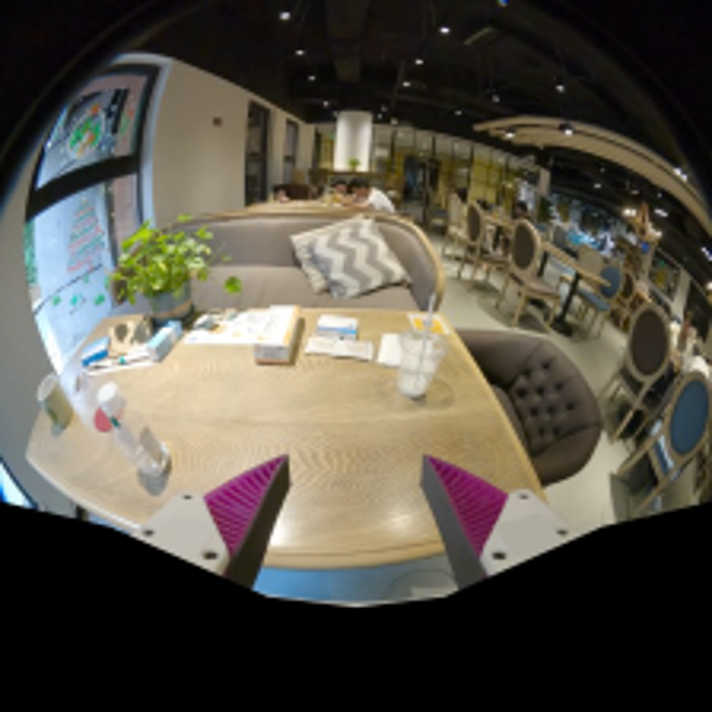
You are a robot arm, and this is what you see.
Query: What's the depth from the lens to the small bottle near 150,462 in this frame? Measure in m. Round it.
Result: Around 0.30 m
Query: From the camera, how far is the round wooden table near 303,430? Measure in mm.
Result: Around 435 mm
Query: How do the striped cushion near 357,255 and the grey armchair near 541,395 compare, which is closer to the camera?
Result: The grey armchair
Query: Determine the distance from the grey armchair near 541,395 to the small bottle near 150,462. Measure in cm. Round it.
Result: Around 104 cm
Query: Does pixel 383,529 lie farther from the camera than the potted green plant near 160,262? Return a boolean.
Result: False
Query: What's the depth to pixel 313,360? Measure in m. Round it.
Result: Around 0.58 m
